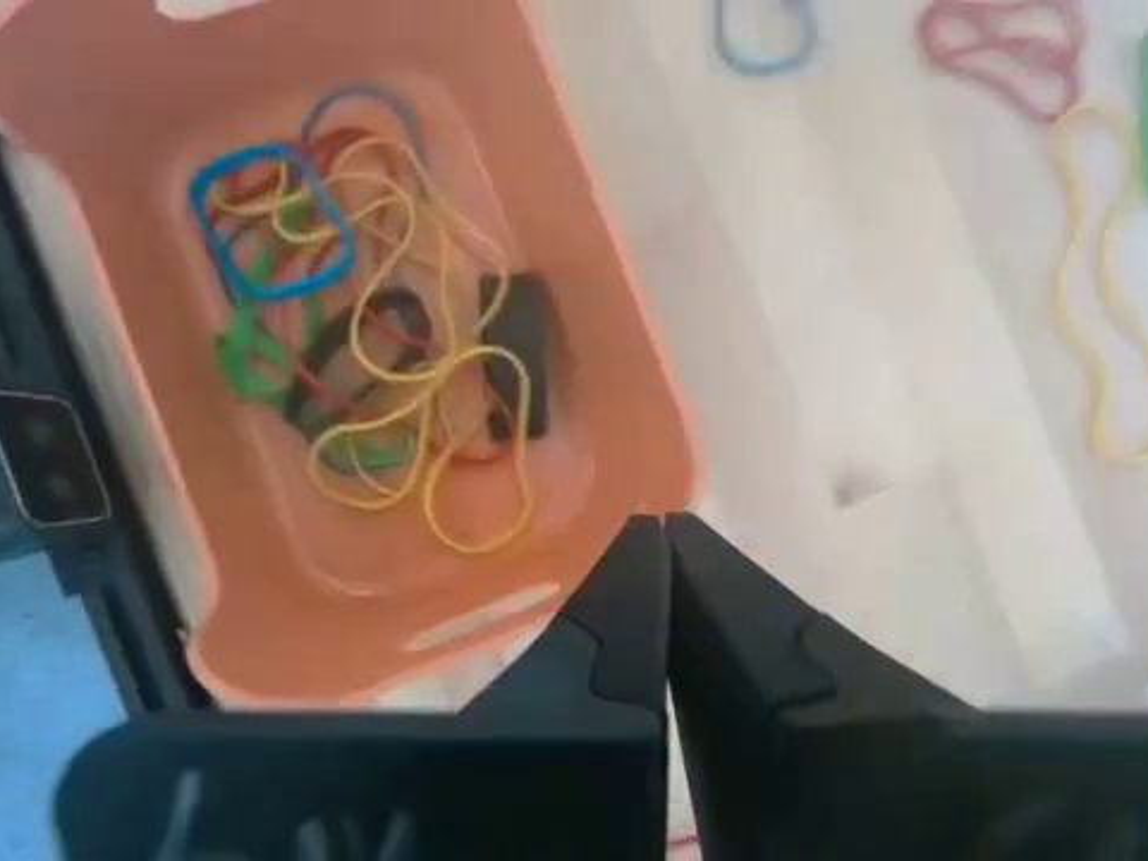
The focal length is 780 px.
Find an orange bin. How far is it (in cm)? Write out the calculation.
Location: (130, 92)
Edge pixels: (132, 372), (595, 196)
Span in the image = √((595 - 132)² + (372 - 196)²) = 495 px
Real span ≈ 14.0 cm
Depth = focal length × real span / span in the image = 780 × 14.0 / 495 = 22.1 cm
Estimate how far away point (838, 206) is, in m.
0.31
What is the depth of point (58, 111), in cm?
21.5
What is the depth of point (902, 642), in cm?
30.2
